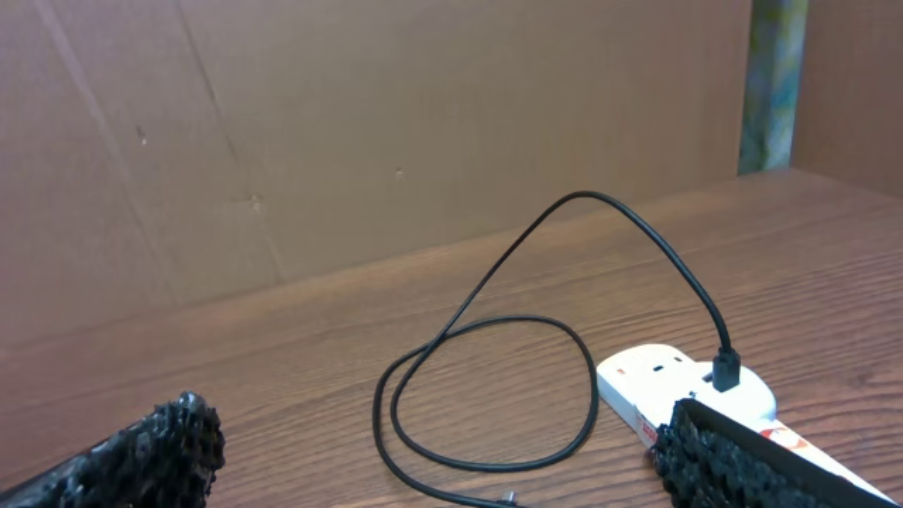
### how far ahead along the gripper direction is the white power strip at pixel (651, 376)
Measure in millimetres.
Looks like 177 mm.

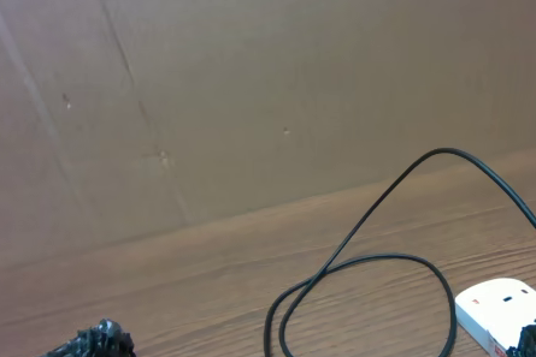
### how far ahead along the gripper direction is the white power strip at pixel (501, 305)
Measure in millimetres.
Looks like 177 mm.

